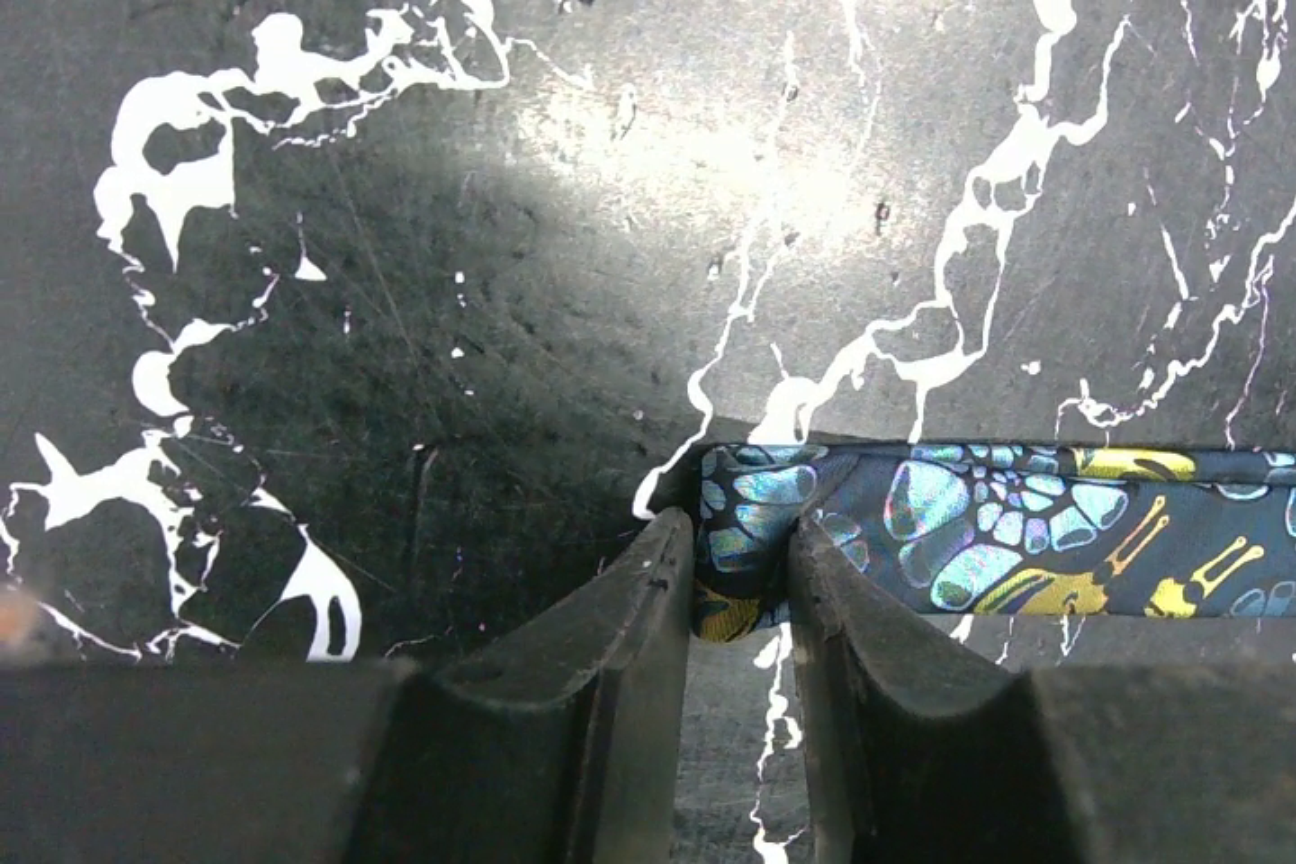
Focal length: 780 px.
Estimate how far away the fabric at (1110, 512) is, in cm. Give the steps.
Real size ≈ 3.7 cm
Edges: (1110, 449), (1110, 612)
Apparent size = 612 - 449 = 163 px
Distance from the camera = focal length * real size / apparent size = 780 * 3.7 / 163 = 17.7 cm
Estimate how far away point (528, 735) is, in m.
0.044
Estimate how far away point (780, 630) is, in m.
0.164
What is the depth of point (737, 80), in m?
0.133
